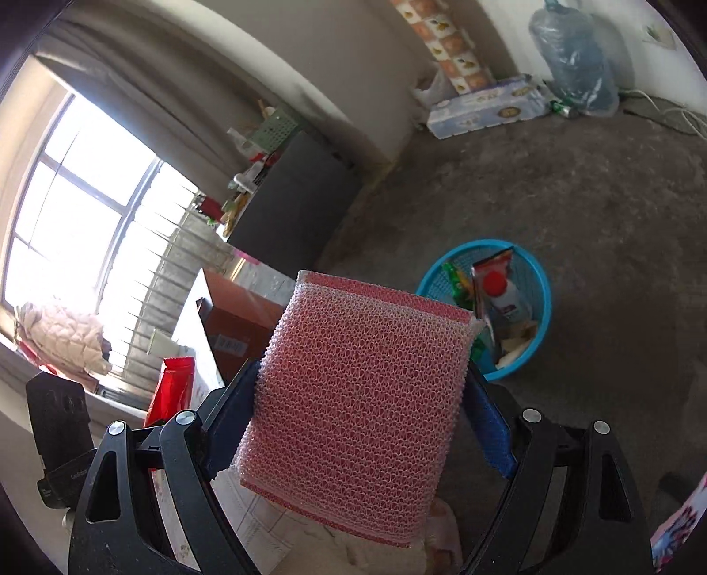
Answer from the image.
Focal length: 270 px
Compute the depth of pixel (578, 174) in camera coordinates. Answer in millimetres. The depth is 540mm.
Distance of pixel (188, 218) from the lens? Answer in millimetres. About 1878mm from the camera.
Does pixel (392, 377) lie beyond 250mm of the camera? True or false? False
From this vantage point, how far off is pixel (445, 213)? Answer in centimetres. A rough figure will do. 83cm, roughly.
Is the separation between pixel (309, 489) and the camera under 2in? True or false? False
